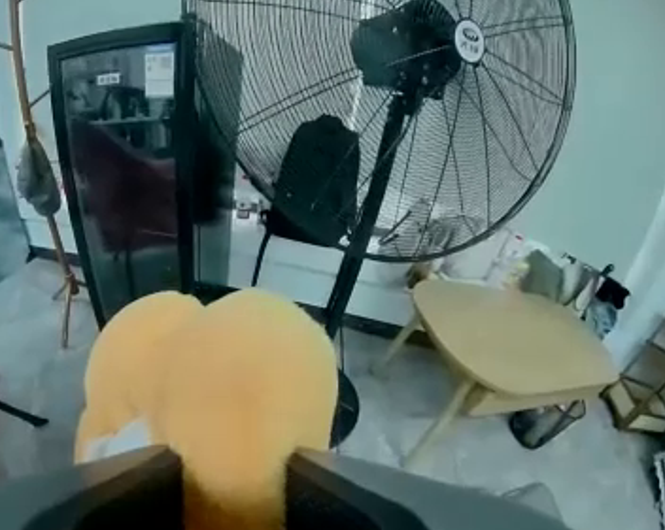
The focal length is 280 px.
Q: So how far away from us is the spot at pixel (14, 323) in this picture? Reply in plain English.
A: In this image, the depth of the spot at pixel (14, 323) is roughly 73.7 cm.
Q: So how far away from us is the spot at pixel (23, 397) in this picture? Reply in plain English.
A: In this image, the depth of the spot at pixel (23, 397) is roughly 53.0 cm.
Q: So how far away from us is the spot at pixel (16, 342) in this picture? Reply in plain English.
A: In this image, the depth of the spot at pixel (16, 342) is roughly 67.2 cm.
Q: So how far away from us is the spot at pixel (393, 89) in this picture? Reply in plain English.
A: In this image, the depth of the spot at pixel (393, 89) is roughly 52.9 cm.
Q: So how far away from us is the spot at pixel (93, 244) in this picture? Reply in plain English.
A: In this image, the depth of the spot at pixel (93, 244) is roughly 60.0 cm.
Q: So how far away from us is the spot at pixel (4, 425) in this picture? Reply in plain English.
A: In this image, the depth of the spot at pixel (4, 425) is roughly 42.0 cm.
